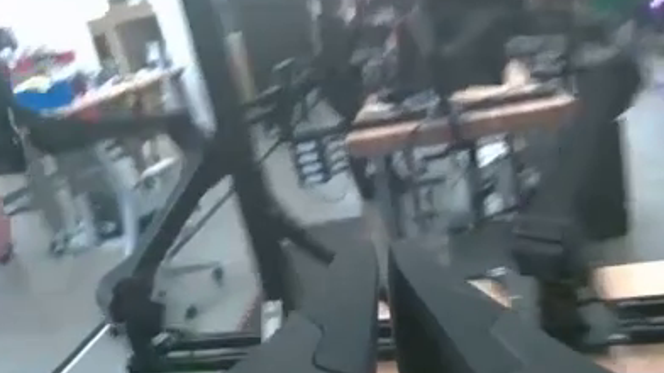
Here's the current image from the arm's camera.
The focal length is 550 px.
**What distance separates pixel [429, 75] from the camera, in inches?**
about 18.5 inches

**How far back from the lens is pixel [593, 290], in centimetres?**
about 68.3 centimetres

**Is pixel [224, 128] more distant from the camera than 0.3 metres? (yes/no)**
yes

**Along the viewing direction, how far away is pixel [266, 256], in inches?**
about 29.3 inches

